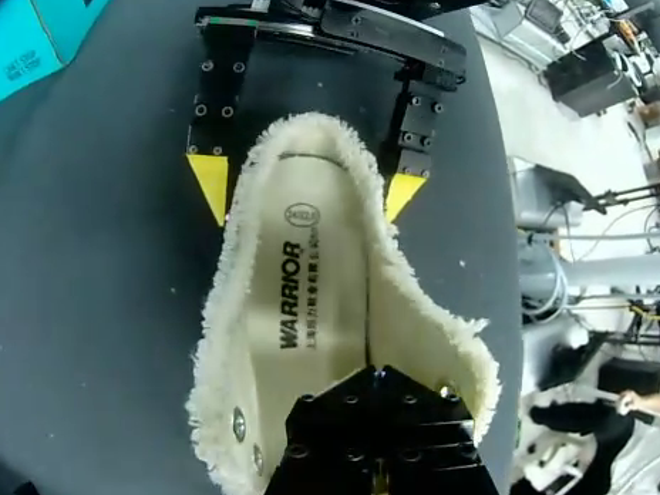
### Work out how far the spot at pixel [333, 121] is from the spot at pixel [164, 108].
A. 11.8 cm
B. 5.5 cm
A. 11.8 cm

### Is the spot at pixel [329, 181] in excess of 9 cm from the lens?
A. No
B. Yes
B. Yes

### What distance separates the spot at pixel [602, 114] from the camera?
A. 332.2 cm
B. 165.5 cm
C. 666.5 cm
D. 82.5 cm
B. 165.5 cm

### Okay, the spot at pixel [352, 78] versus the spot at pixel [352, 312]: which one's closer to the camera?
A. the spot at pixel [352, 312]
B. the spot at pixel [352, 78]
A. the spot at pixel [352, 312]

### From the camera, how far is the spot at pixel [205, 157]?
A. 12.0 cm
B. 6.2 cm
A. 12.0 cm

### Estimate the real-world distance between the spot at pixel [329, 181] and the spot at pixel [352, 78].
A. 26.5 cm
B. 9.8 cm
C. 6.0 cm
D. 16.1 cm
B. 9.8 cm

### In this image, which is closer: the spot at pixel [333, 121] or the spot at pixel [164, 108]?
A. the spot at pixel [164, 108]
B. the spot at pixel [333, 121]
B. the spot at pixel [333, 121]

